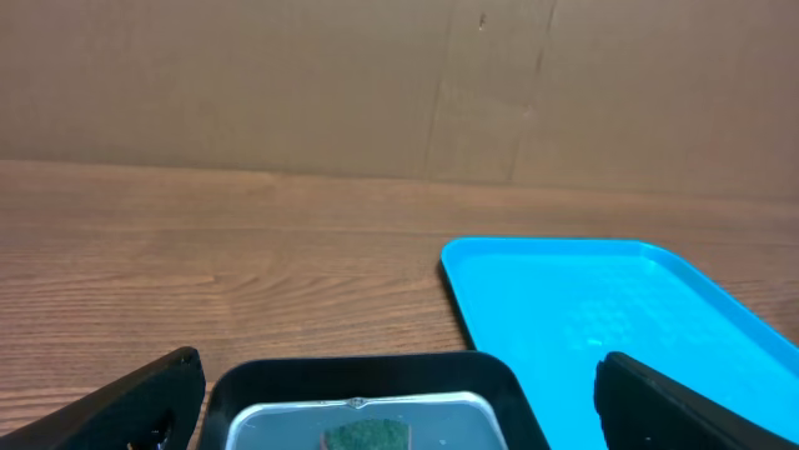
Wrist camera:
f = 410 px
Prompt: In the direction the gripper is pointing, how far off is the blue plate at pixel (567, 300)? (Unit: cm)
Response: 26.2

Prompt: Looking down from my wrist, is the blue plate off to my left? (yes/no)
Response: No

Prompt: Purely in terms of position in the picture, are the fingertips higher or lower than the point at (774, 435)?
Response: Higher

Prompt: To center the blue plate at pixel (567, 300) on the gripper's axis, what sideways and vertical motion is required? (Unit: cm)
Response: 16.7 to the right, 17.3 down

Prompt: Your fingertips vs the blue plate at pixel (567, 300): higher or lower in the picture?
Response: Lower

